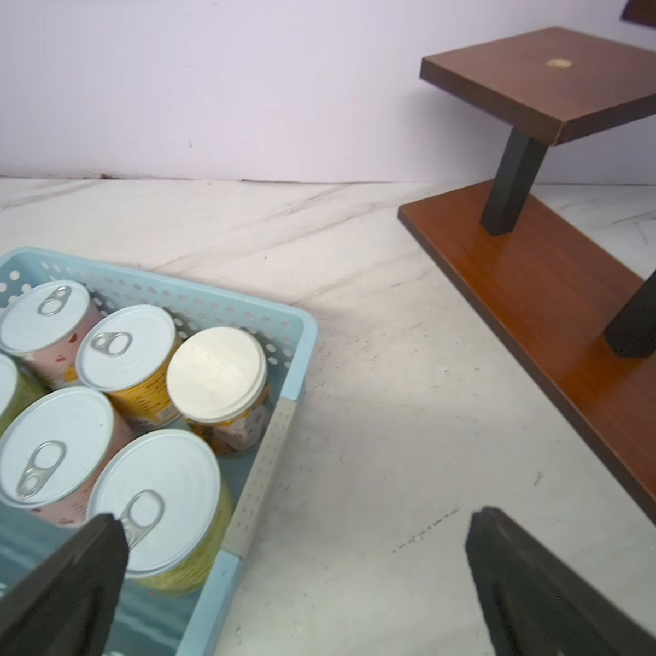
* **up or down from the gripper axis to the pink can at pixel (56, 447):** down
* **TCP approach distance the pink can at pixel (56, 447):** 0.114 m
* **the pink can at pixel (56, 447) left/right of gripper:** left
